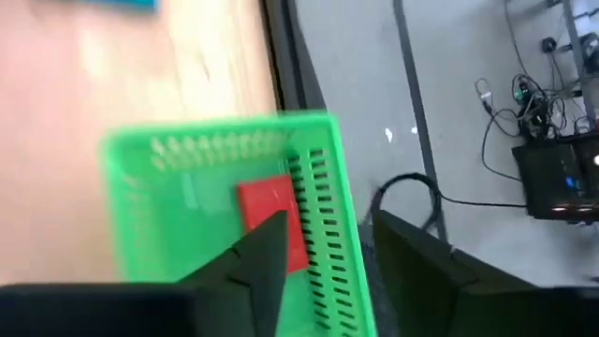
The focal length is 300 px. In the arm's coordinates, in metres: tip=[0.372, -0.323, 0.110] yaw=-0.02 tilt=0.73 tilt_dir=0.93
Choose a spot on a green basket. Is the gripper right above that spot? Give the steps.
Green basket: pixel (178, 167)
Going straight down, the gripper lands at: (246, 227)
Gap right in the picture: about -0.045 m
Gap up in the picture: about 0.032 m
Picture right, in the arm's axes = (cos(yaw), sin(yaw)) = (cos(-0.02), sin(-0.02)) = (1.000, -0.020)
Picture up, in the arm's axes = (-sin(yaw), cos(yaw)) = (0.020, 1.000)
Move = gap right * picture right + gap up * picture up = -0.045 * (1.000, -0.020) + 0.032 * (0.020, 1.000) = (-0.044, 0.033) m
New position = tip + move = (0.372, -0.323) + (-0.044, 0.033) = (0.328, -0.290) m
Length of the move = sqrt((-0.044)^2 + 0.033^2) = 0.055 m
Lined up (within 0.02 m)? 0.055 >= 0.02, so no
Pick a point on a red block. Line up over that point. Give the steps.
Red block: pixel (267, 197)
Going straight down, the gripper lands at: (246, 227)
Gap right in the picture: about 0.006 m
Gap up in the picture: about 0.018 m
Picture right, in the arm's axes = (cos(yaw), sin(yaw)) = (cos(-0.02), sin(-0.02)) = (1.000, -0.020)
Picture up, in the arm's axes = (-sin(yaw), cos(yaw)) = (0.020, 1.000)
Move = gap right * picture right + gap up * picture up = 0.006 * (1.000, -0.020) + 0.018 * (0.020, 1.000) = (0.006, 0.018) m
New position = tip + move = (0.372, -0.323) + (0.006, 0.018) = (0.378, -0.305) m
Length of the move = sqrt(0.006^2 + 0.018^2) = 0.019 m
Lined up before the move (within 0.02 m)? 0.019 < 0.02, so yes
